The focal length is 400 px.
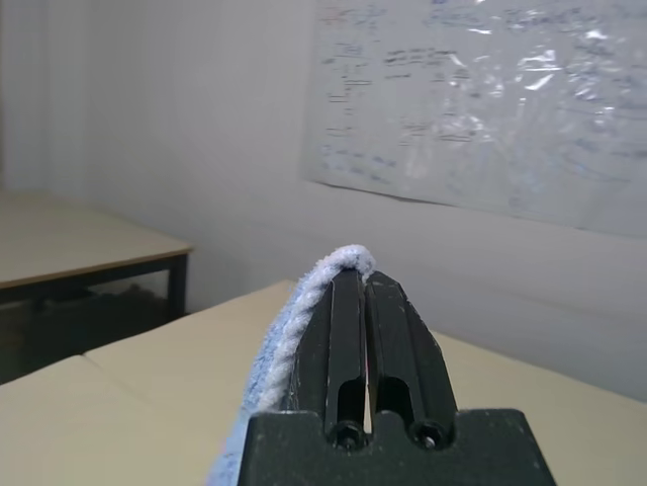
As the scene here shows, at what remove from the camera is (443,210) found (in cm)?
89.0

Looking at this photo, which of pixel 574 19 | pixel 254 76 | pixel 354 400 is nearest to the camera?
pixel 354 400

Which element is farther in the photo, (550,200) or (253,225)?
(253,225)

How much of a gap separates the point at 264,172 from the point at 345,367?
106.0cm

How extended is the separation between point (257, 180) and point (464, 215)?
56.5 cm

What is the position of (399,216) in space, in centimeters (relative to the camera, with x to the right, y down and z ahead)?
(18.9, -6.3, 94.0)

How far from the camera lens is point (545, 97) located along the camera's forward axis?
2.497 feet

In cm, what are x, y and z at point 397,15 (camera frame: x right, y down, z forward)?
(16.8, -48.9, 85.3)

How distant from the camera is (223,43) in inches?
42.83

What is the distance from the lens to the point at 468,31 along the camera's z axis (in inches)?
31.42

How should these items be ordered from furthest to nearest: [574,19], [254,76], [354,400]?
[254,76] > [574,19] > [354,400]

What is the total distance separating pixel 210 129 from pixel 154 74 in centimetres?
28.6

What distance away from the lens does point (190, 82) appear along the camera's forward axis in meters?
1.174

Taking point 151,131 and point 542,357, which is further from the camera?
point 151,131

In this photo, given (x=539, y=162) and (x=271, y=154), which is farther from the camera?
(x=271, y=154)

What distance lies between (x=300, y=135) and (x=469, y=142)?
16.32 inches

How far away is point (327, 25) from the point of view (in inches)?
36.70

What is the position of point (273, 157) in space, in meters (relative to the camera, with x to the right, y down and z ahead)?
(-0.125, -0.232, 1.081)

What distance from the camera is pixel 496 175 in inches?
32.53

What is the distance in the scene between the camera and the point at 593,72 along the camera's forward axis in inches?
28.37

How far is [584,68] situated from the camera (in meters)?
0.725

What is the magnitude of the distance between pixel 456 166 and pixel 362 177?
0.219 m

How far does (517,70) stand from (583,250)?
376mm
